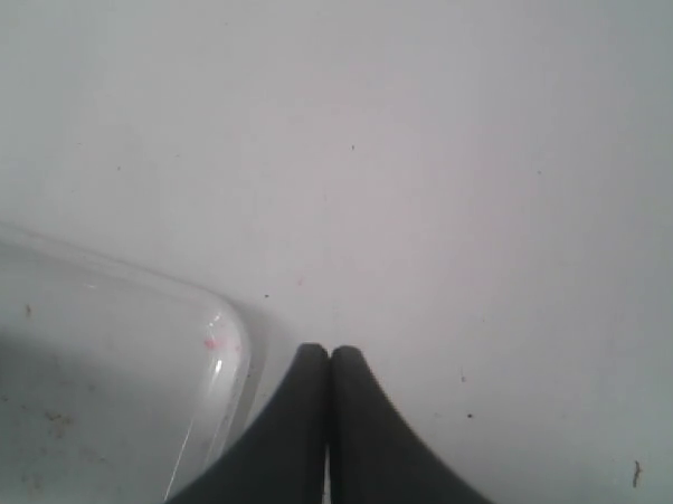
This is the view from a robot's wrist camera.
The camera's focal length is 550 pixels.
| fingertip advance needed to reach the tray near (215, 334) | 14 cm. |
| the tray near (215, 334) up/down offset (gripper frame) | Down by 7 cm. |
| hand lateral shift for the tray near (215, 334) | Left by 5 cm. |
